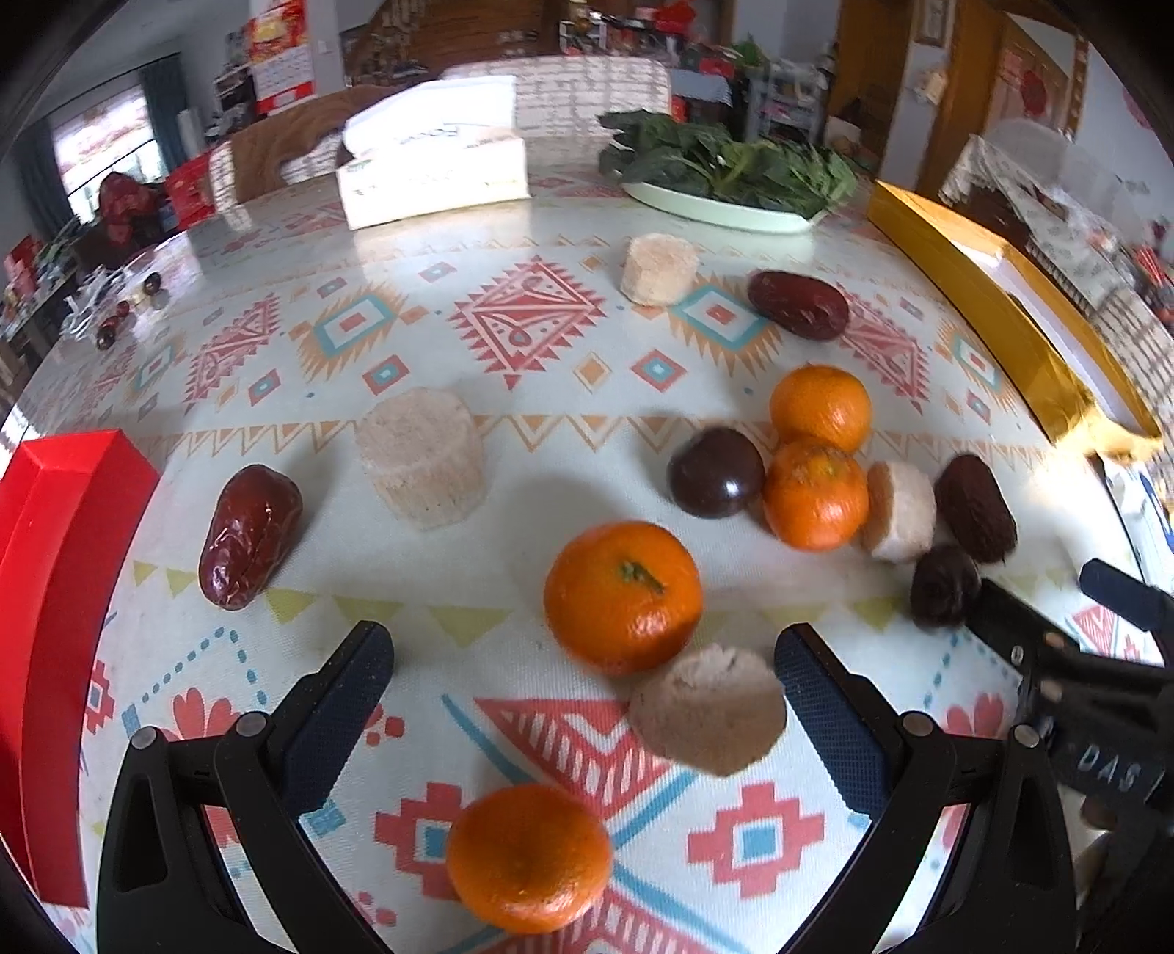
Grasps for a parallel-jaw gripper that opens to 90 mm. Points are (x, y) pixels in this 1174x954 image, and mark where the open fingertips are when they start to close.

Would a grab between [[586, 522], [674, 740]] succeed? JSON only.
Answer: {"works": false, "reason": "finger_hits_object"}

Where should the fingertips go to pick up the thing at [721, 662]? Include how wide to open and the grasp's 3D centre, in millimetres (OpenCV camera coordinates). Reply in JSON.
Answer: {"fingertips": [[582, 713], [722, 600]], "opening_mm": 46, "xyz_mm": [18, 39, 105]}

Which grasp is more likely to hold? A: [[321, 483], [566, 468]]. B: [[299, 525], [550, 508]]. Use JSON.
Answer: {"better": "A", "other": "blocked"}

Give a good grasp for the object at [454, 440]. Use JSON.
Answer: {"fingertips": [[354, 514], [512, 440]]}

